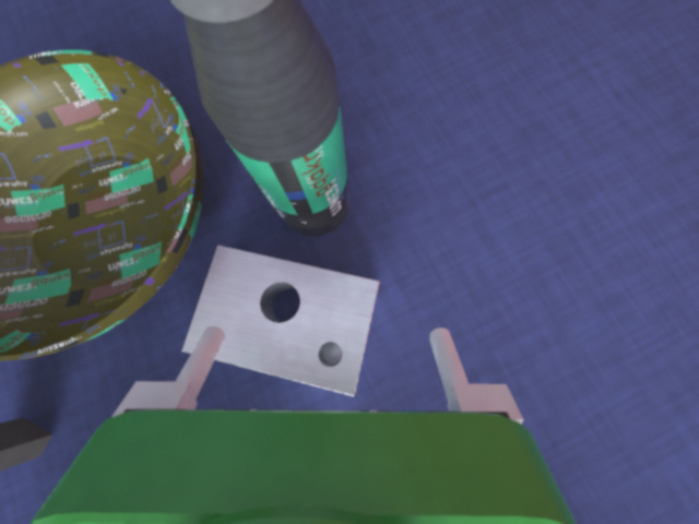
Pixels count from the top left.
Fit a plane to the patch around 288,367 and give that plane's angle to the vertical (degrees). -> 90
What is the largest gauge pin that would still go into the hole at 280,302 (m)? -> 0.021
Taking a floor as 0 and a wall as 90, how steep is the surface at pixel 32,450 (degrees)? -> 90
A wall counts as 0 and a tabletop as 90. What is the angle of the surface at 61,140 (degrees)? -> 58
